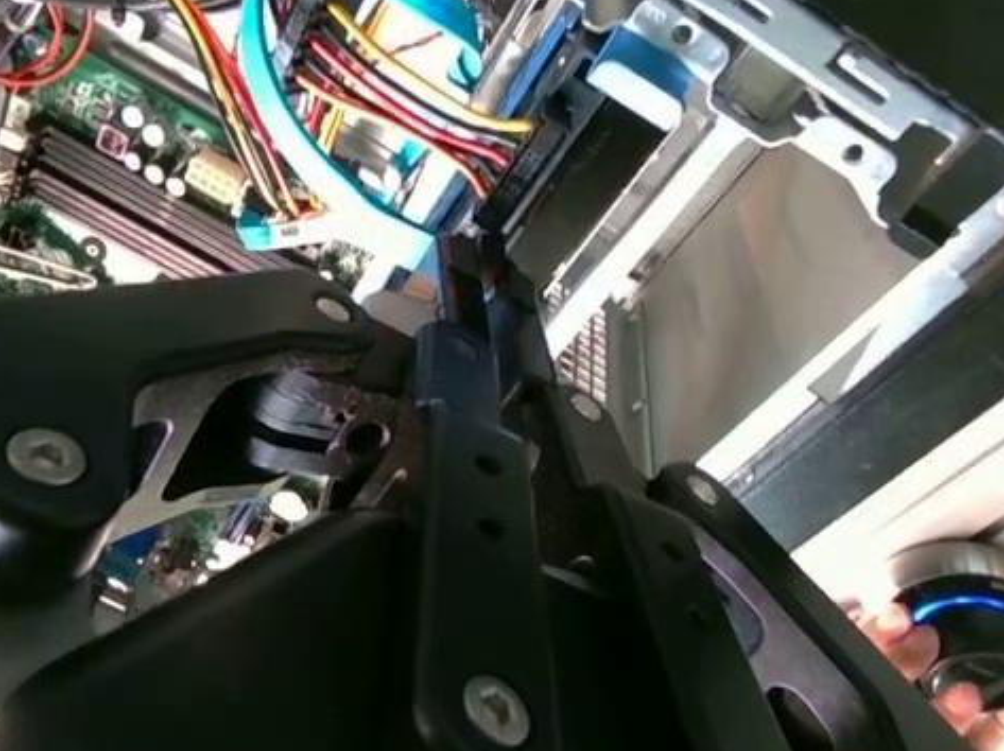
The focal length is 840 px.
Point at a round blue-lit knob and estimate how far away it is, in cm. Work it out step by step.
Location: (964, 588)
Opposite edges: (965, 542), (965, 682)
Apparent size = 682 - 542 = 140 px
True size ≈ 6.2 cm
Depth = focal length × true size / apparent size = 840 × 6.2 / 140 = 37.2 cm
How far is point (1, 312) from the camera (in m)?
0.084
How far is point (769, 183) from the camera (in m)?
0.270
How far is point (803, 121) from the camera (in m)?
0.141
